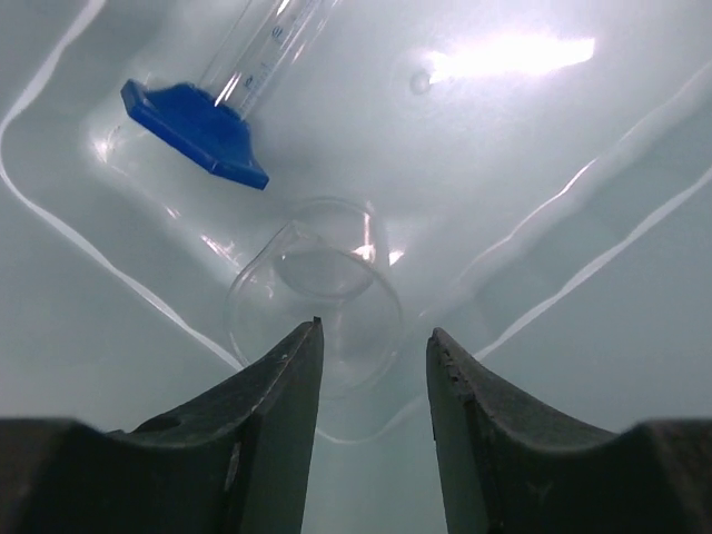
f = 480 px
What's the distance between the surface at (273,111) and the surface at (511,472)? Use a full sentence. In the real scene, the surface at (273,111) and the surface at (511,472) are separated by 173 mm, point to point.
Is the surface at (273,111) less than 100 mm away from where the picture was taken? No
Is distance camera to the surface at (433,220) smaller than 90 mm? No
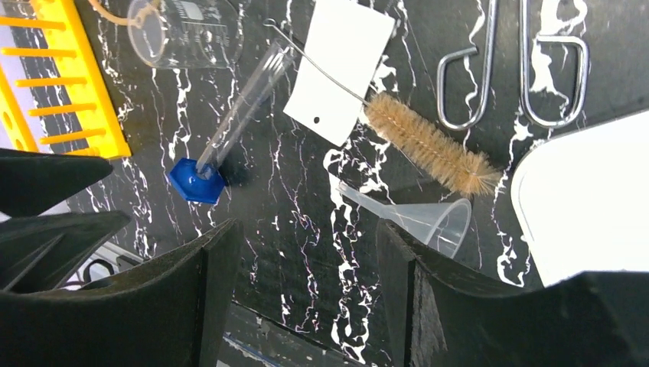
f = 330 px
What's the distance between the surface at (479,16) and the surface at (70,180)? Use a full sentence. In the real scene, the surface at (479,16) and the surface at (70,180) are separated by 301 mm, point to point.
Is the surface at (70,180) less than 140 mm away from where the picture was taken? No
Is distance camera to the surface at (428,38) smaller than 90 mm? No
